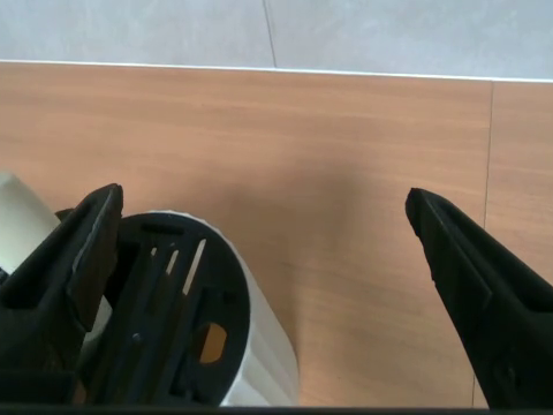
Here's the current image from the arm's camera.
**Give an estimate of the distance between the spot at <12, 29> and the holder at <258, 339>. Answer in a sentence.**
The direct distance between the spot at <12, 29> and the holder at <258, 339> works out to 88.5 centimeters.

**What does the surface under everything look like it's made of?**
Light brown wood or wood-look material

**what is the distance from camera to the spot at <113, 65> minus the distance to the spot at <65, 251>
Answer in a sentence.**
With the spot at <65, 251> set to zero depth, the spot at <113, 65> sits at 65.2 centimeters.

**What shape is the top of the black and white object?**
Its top looks rounded, with a curved outer edge.

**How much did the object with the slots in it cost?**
Can't tell from the photo

